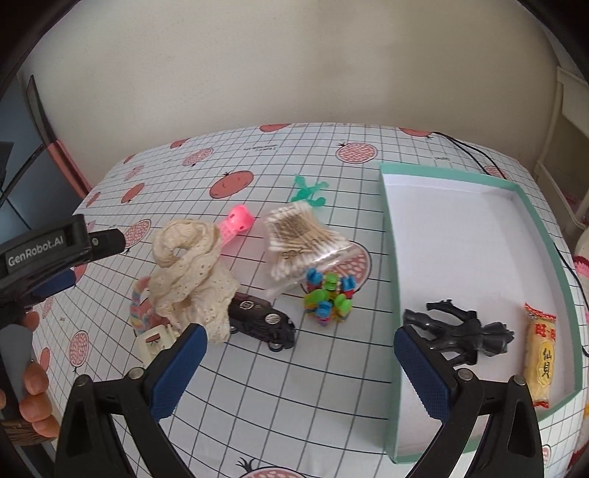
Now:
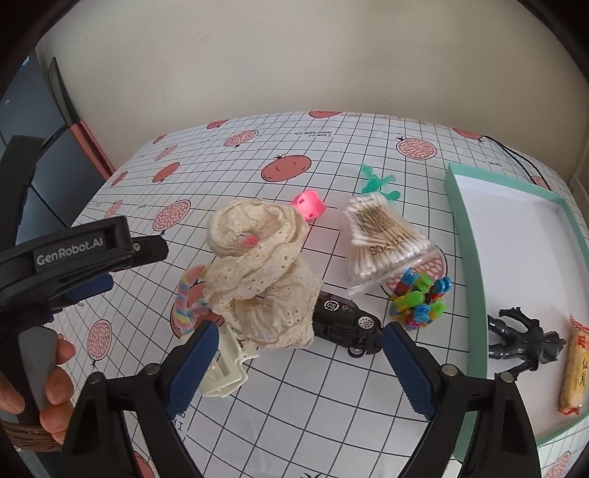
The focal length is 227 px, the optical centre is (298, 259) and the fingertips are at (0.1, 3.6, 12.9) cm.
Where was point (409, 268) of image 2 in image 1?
[316, 269]
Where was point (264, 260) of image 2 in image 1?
[186, 269]
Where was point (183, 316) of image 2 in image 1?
[137, 319]
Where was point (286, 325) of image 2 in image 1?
[204, 321]
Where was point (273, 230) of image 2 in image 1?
[196, 244]
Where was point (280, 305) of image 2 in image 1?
[199, 305]
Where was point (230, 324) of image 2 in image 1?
[173, 324]
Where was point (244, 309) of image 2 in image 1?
[180, 310]
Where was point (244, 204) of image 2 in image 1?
[178, 224]
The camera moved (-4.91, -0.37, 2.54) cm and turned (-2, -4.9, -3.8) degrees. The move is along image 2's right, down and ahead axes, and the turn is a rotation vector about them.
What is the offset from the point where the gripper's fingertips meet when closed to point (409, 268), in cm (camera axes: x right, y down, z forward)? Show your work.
In image 1: (316, 269)
Lens distortion: too large to triangulate
Depth ≈ 13.5 cm
Right of the camera ≈ 7.2 cm
Down from the camera ≈ 0.6 cm
Offset = (right, down, depth) − fingertips = (7.2, 0.6, 13.5) − (0.1, 3.6, 12.9) = (7.1, -3.0, 0.6) cm
Would the fingertips close on that exact spot? no
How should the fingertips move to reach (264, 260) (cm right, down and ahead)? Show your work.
In image 1: (186, 269)
Lens distortion: too large to triangulate
Depth ≈ 13.3 cm
Right of the camera = (x − centre x) × depth ÷ focal length = (264 − 298) × 13.3 ÷ 227 = -2.0 cm
Down from the camera = (y − centre y) × depth ÷ focal length = (260 − 259) × 13.3 ÷ 227 = 0.1 cm
Offset = (right, down, depth) − fingertips = (-2.0, 0.1, 13.3) − (0.1, 3.6, 12.9) = (-2.1, -3.5, 0.4) cm
Would the fingertips close on that exact spot? no
